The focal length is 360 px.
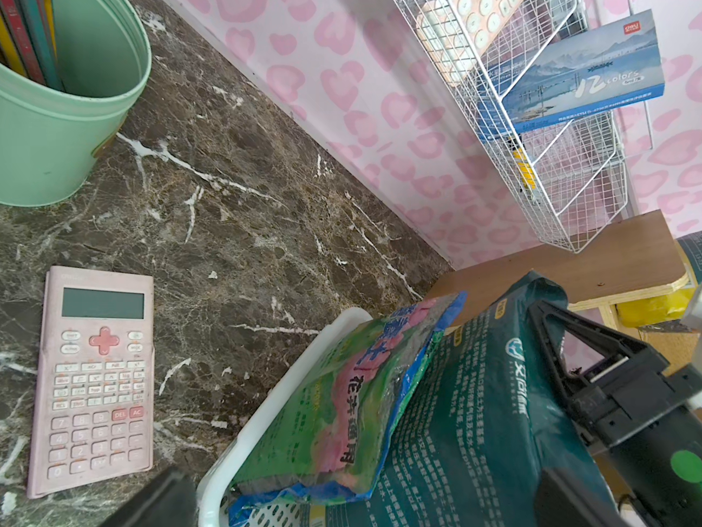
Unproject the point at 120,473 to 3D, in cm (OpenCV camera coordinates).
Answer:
(-18.7, 16.0, 29.6)

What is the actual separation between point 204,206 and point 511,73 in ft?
1.311

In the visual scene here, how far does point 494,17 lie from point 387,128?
261 mm

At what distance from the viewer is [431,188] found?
72.8cm

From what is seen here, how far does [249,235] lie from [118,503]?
0.283 m

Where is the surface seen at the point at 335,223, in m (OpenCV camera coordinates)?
(-0.025, -0.060, 0.599)

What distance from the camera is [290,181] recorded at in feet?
1.804

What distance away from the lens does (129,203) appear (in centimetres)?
37.5

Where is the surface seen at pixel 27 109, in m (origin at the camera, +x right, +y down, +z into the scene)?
(-0.183, -0.081, 0.217)

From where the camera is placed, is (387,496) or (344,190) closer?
(387,496)

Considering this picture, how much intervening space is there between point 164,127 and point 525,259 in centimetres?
59.7

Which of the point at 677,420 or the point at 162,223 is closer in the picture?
the point at 677,420

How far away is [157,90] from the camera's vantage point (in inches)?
17.05

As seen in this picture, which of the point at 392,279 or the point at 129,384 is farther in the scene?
the point at 392,279

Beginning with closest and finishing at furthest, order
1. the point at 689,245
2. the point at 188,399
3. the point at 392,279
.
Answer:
the point at 188,399 < the point at 689,245 < the point at 392,279

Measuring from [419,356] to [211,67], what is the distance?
0.460 m

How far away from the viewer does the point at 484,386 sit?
0.211 meters

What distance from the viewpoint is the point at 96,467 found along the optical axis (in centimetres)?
28.5

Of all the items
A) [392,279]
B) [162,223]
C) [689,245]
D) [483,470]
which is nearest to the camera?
[483,470]

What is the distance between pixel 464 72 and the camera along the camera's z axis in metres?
0.396

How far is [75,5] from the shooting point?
264 millimetres

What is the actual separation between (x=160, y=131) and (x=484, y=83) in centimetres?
35.7

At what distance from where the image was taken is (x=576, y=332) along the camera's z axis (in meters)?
0.243
